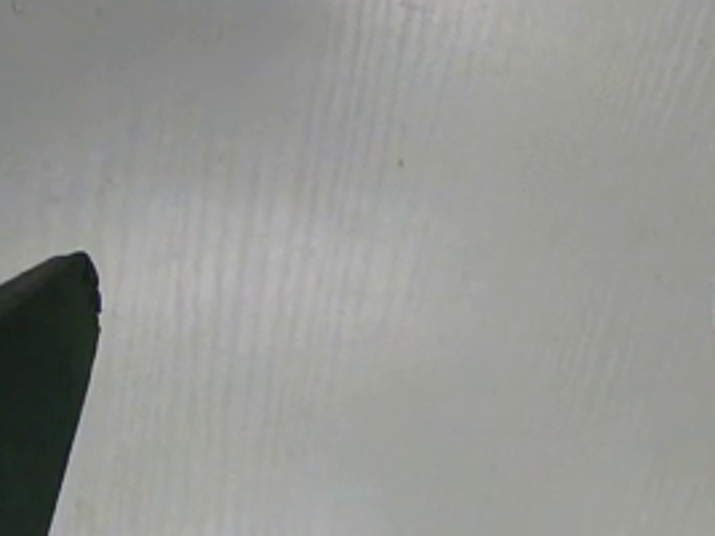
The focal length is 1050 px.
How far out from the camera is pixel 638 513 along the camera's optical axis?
32.2cm

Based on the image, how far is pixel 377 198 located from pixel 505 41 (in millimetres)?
49

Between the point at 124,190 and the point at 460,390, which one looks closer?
the point at 124,190

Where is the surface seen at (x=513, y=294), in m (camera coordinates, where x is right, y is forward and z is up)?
(0.041, 0.276, -0.007)

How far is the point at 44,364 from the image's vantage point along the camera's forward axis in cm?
13.2

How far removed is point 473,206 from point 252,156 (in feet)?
0.190

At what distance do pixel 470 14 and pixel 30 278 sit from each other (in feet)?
0.456

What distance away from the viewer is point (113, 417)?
0.853 feet

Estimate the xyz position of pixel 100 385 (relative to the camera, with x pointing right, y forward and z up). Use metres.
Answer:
(-0.061, 0.256, -0.027)

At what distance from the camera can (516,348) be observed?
0.930 feet

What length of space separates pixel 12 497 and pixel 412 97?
0.148 metres

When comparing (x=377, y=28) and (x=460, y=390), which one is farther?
(x=460, y=390)

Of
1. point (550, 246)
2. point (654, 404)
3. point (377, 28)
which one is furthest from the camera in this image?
point (654, 404)

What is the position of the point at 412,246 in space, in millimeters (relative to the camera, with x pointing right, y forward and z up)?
(14, 262, 6)

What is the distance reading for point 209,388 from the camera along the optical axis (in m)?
0.264

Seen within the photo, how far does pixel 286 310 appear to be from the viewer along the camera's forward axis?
0.260 meters

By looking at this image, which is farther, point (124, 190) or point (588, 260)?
point (588, 260)

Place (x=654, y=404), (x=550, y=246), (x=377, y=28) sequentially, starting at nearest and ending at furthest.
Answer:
(x=377, y=28) → (x=550, y=246) → (x=654, y=404)

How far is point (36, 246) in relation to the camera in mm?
237

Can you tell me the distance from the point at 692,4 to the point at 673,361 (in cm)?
10.4

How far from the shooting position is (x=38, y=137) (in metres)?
0.226

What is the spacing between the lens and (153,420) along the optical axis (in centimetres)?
26.3
